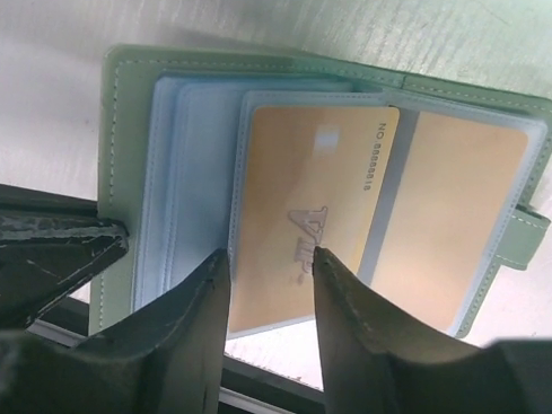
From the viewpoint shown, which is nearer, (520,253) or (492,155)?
(492,155)

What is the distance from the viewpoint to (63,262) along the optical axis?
10.9cm

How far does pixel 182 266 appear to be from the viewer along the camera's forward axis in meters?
0.140

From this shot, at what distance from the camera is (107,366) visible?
0.041 meters

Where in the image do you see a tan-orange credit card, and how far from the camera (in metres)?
[308, 211], 0.155 metres

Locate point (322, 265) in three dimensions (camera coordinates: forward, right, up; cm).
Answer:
(12.6, 1.3, -1.7)

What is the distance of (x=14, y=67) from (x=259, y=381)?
0.173m

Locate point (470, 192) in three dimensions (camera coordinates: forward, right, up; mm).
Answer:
(168, 74, 6)

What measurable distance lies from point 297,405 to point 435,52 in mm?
177

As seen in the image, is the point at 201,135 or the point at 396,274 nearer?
the point at 201,135

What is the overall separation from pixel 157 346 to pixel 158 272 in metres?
0.070

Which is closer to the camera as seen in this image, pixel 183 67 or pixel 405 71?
pixel 183 67

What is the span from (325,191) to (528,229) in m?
0.090

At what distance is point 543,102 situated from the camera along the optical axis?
6.26 inches

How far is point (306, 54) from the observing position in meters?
0.155

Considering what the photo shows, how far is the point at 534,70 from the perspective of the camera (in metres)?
0.156

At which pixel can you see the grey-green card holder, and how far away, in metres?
(122,155), 0.115 metres

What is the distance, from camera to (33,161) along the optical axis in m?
0.172

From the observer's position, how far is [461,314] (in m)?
0.194
